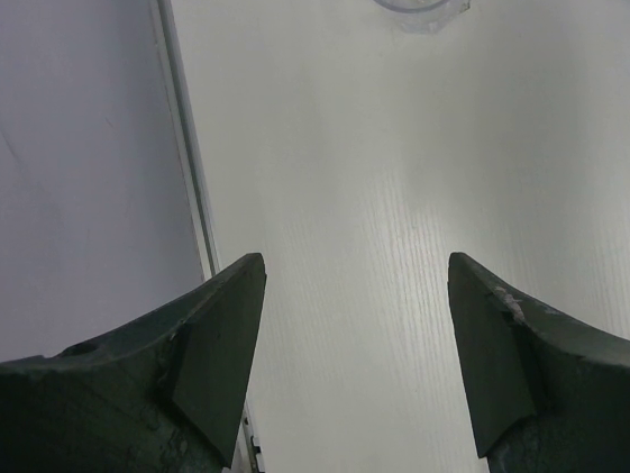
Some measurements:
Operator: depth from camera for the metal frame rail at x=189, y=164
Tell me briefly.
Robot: Depth: 0.46 meters.
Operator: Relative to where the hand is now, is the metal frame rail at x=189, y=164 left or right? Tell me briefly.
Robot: Looks like left.
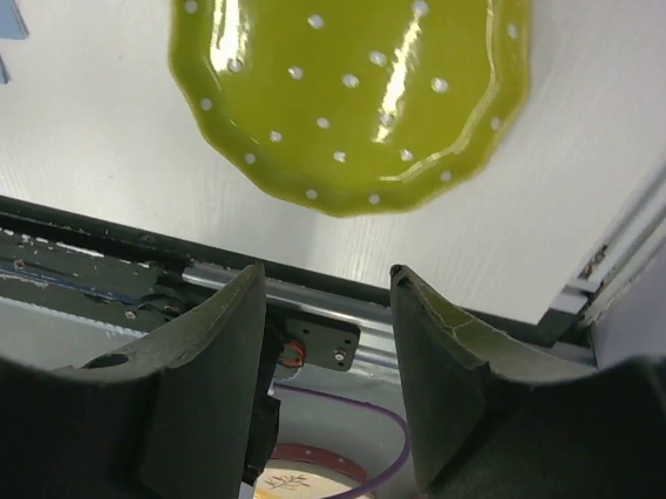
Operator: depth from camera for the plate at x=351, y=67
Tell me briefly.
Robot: Depth: 0.26 meters.
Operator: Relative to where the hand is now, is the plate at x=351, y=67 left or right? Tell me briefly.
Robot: Looks like right.
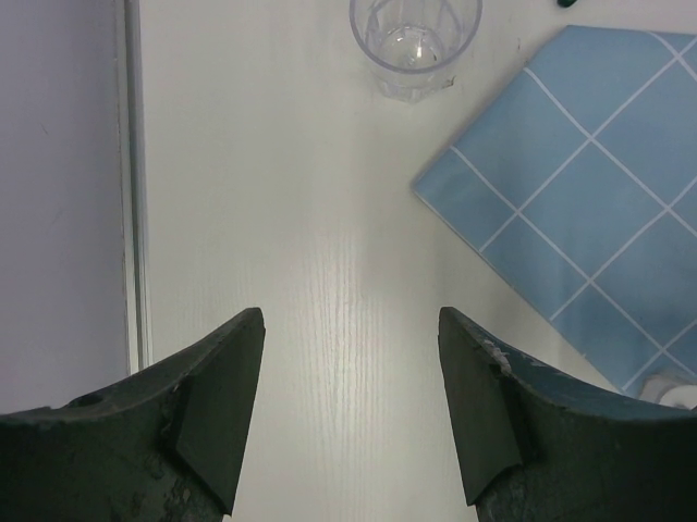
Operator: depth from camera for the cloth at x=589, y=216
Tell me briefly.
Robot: Depth: 0.35 meters.
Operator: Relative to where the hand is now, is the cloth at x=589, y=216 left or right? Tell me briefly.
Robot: Looks like right.
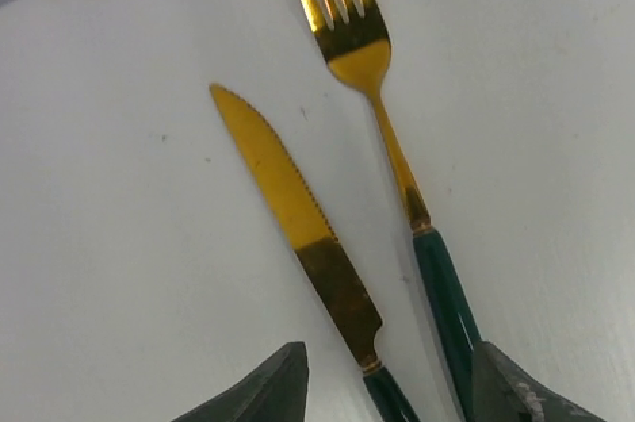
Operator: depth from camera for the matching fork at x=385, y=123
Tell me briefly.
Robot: Depth: 0.18 meters.
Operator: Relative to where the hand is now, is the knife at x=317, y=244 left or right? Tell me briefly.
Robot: Looks like left.
